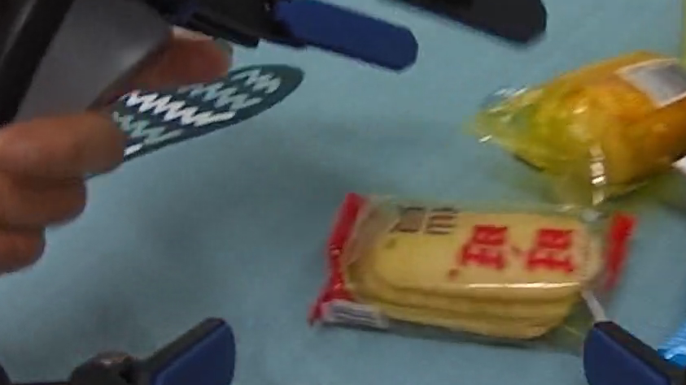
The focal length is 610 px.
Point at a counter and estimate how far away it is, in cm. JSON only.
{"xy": [252, 227], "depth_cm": 25.7}
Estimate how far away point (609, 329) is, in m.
0.129
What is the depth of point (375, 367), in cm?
19.2
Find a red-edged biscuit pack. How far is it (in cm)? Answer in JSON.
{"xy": [471, 274], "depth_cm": 18.7}
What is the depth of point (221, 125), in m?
0.329
